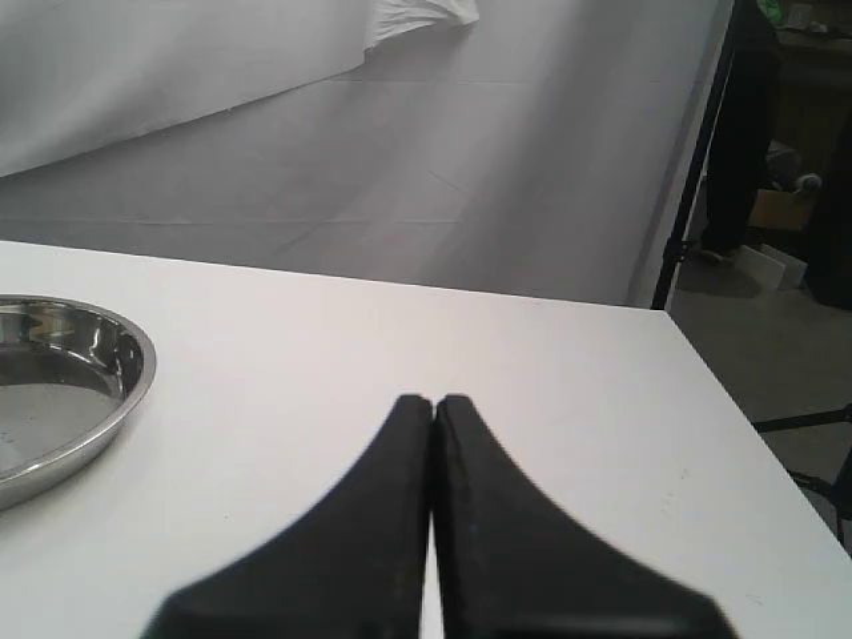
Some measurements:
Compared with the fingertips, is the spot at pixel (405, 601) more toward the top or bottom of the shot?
bottom

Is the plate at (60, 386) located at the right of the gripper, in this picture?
no

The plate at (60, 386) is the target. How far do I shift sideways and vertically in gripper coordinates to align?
262 mm to the left, 157 mm down

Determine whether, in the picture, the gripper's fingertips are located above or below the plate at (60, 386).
below

